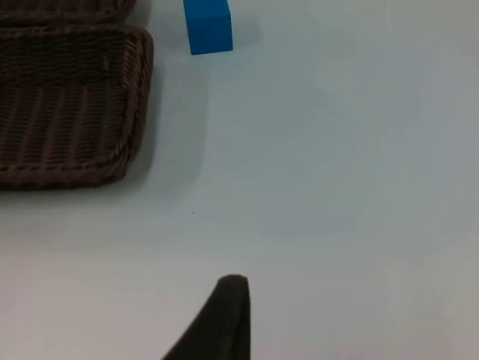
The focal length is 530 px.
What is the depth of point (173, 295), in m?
0.417
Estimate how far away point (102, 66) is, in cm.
55.3
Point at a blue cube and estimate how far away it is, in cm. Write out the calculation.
Location: (206, 8)
Edges: (186, 24), (230, 19)
Size in pixels = sqrt((230 - 186)^2 + (24 - 19)^2) = 44 px
True size ≈ 4.8 cm
Depth = focal length * true size / size in pixels = 530 * 4.8 / 44 = 57.8 cm
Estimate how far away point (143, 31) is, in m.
0.529
